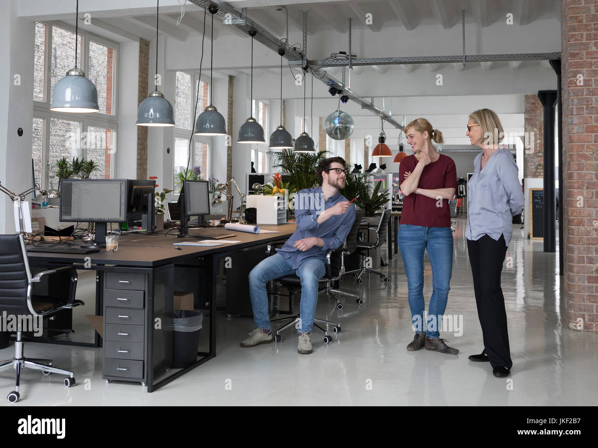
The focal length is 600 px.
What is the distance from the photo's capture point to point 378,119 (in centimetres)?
1850

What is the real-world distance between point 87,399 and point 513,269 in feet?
23.8

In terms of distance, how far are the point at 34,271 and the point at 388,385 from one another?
281cm

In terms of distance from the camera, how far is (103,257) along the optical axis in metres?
3.49

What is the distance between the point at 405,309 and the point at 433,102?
10296 millimetres

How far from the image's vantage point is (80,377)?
12.0 feet

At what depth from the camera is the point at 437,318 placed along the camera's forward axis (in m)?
4.23

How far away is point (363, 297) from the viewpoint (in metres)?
6.68

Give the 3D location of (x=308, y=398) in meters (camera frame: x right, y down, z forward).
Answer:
(0.05, 0.96, 3.31)

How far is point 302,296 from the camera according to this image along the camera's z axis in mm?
4375

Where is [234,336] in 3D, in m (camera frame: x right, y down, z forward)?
(-0.51, 0.90, 4.77)

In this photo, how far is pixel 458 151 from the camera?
28.3 m

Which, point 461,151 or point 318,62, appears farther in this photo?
point 461,151

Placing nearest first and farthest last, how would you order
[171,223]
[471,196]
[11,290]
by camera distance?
1. [11,290]
2. [471,196]
3. [171,223]

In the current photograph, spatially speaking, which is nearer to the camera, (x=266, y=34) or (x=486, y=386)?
(x=486, y=386)

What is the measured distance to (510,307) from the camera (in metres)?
6.03

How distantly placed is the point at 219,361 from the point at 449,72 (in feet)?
31.4

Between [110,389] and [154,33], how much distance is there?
7.95 metres

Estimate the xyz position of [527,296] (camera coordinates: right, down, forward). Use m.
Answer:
(2.55, 0.82, 6.69)

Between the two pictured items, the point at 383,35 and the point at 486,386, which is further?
the point at 383,35

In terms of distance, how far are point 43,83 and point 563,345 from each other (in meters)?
7.62

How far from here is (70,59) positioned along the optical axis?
9.10 m

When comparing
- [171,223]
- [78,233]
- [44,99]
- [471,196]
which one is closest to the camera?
[471,196]
